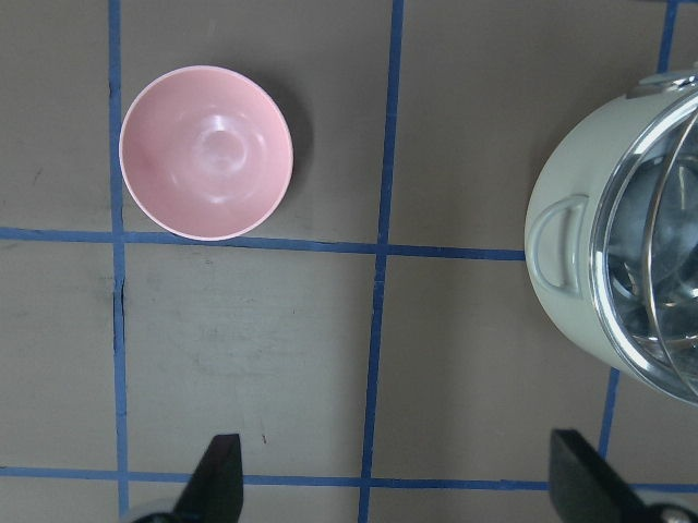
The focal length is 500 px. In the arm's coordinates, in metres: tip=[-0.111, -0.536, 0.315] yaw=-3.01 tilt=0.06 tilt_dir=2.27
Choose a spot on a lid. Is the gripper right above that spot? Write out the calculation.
Lid: pixel (646, 231)
Going straight down, the gripper lands at: (353, 271)
Error right in the image ~ 0.191 m
Error up in the image ~ 0.049 m
Image right, in the arm's axes = (cos(yaw), sin(yaw)) = (cos(-3.01), sin(-3.01)) = (-0.991, -0.131)
Image up, in the arm's axes = (-sin(yaw), cos(yaw)) = (0.131, -0.991)
Move = error right * image right + error up * image up = 0.191 * (-0.991, -0.131) + 0.049 * (0.131, -0.991) = (-0.183, -0.074) m
New position = tip + move = (-0.111, -0.536) + (-0.183, -0.074) = (-0.294, -0.610) m
Length of the move = sqrt((-0.183)**2 + (-0.074)**2) = 0.197 m
Lined up (within 0.02 m)? 0.197 >= 0.02, so no
